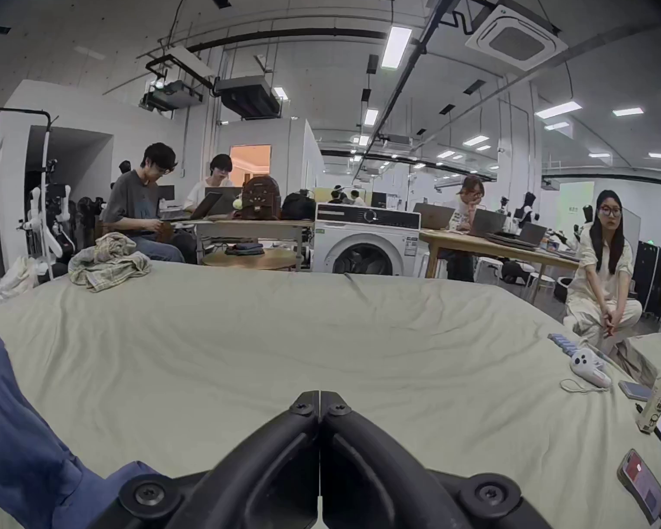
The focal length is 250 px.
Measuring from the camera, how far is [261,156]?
5805mm

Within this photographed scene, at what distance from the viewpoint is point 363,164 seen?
24.540 ft

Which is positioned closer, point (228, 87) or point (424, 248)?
point (424, 248)

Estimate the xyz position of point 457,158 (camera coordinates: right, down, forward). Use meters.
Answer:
(4.246, -3.627, 7.171)

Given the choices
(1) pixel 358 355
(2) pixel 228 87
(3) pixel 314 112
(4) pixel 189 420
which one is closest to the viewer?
(4) pixel 189 420

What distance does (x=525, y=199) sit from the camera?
3243mm

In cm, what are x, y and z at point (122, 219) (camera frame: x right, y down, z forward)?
(-125.3, -30.8, 113.1)

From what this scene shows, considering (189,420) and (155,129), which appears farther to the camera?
(155,129)

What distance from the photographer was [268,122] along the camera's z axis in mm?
5485

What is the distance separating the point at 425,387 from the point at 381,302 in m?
0.344

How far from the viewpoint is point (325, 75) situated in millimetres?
5640

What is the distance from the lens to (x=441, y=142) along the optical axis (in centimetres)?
710.8

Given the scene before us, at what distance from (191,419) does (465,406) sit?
0.381 m

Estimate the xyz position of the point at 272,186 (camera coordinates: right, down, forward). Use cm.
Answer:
(-31.8, -44.2, 131.8)

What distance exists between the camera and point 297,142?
5.687 meters

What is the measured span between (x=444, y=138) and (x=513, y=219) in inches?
196.28

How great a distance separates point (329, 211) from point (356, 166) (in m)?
6.972

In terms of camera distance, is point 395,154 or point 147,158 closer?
point 147,158

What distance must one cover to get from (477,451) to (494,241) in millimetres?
1478

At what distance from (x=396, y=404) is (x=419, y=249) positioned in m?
1.175

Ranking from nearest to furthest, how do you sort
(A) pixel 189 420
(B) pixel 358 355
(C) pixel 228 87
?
(A) pixel 189 420
(B) pixel 358 355
(C) pixel 228 87

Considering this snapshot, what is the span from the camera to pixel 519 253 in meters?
1.241

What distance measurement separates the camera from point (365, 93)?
6.059m
